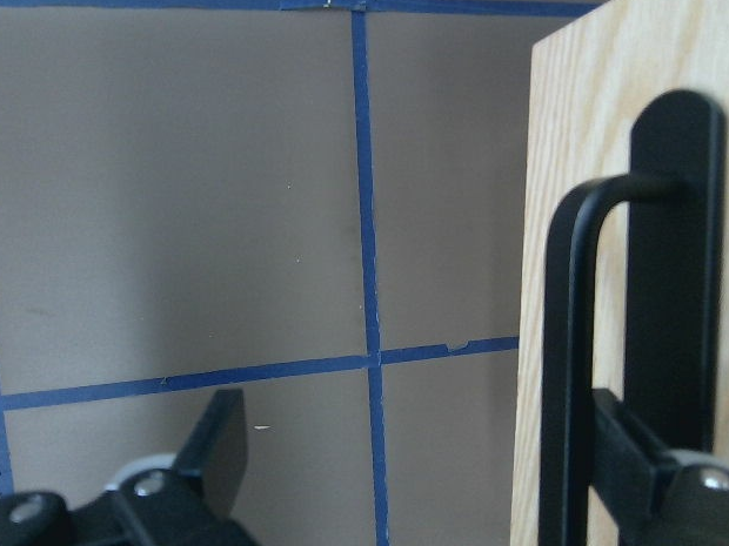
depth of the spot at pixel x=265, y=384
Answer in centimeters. It's 36.9 cm away.
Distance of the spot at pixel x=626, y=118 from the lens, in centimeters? The depth is 18.1 cm.
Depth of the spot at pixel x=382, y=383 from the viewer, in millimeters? About 386 mm.
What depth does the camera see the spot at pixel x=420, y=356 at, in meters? Depth: 0.389 m.
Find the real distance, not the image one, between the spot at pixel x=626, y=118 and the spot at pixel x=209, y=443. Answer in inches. I'd say 6.3 in.
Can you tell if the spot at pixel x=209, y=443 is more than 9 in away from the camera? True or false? False.
